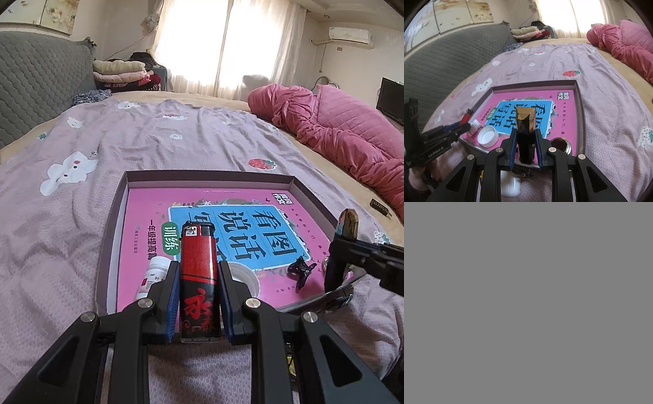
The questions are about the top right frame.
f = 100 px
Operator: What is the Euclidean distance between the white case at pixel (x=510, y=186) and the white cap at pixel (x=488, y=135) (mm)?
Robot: ~119 mm.
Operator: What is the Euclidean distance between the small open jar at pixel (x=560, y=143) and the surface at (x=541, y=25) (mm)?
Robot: ~2618 mm.
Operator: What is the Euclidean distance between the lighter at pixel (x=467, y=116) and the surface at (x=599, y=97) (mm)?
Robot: ~327 mm.
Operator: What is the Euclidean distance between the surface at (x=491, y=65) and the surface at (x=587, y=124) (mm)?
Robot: ~752 mm.
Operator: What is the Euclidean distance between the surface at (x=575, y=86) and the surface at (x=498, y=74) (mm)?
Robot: ~430 mm.
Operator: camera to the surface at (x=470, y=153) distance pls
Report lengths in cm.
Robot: ~18.7 cm.
